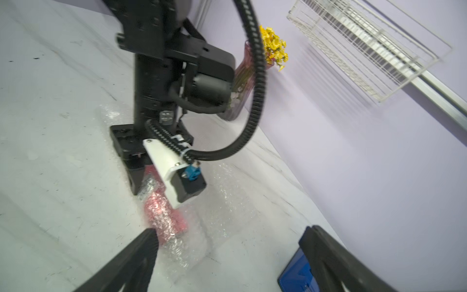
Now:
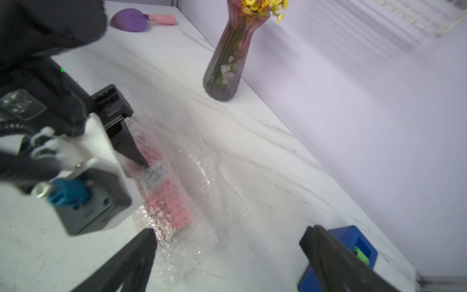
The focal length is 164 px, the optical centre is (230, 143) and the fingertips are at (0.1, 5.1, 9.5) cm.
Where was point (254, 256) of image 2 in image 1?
[244, 250]
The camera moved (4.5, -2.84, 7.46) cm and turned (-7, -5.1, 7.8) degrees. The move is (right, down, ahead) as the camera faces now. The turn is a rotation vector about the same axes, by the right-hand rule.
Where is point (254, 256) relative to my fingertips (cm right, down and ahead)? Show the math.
Same point in image 1: (244, 250)
Lens distortion: small
Without the rotation = (244, 250) rotated by (7, 5.1, -7.8) degrees = (270, 221)
Parallax in y = 221 − 256 = -35 px
Pixels from centre = 221 − 143 = 78 px
Depth = (focal length × move down − pixels from centre × move ahead) ÷ parallax = (164 × (-2.84) − 78 × 7.46) ÷ (-35) = (-465.76 − 581.88) ÷ (-35) = -1047.64 ÷ (-35) = 29.9 cm
Right of the camera ≈ 4.3 cm
Down from the camera ≈ 19.3 cm
Offset = (right, down, depth) − fingertips = (4.3, 19.3, 29.9) − (0.1, 5.1, 9.5) = (4.2, 14.2, 20.4) cm
Would the fingertips close on that exact spot? no
